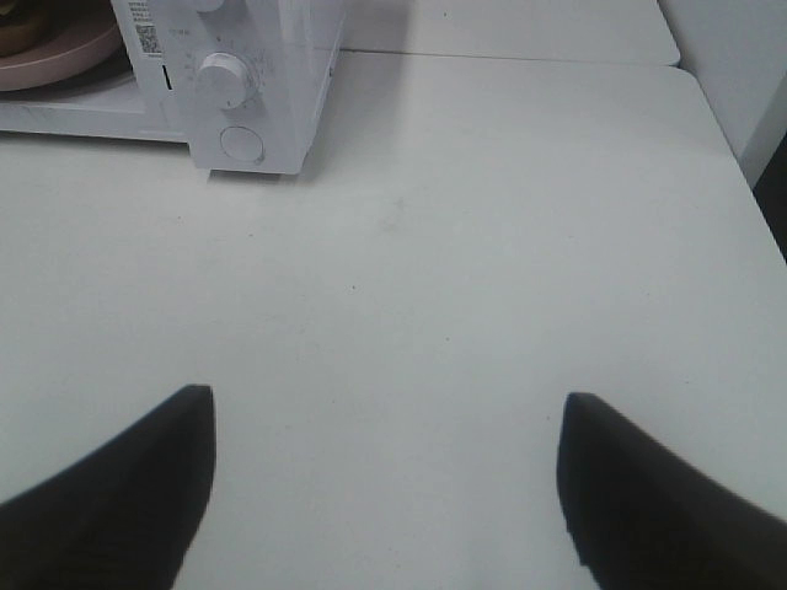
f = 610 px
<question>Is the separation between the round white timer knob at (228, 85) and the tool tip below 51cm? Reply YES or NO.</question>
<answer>YES</answer>
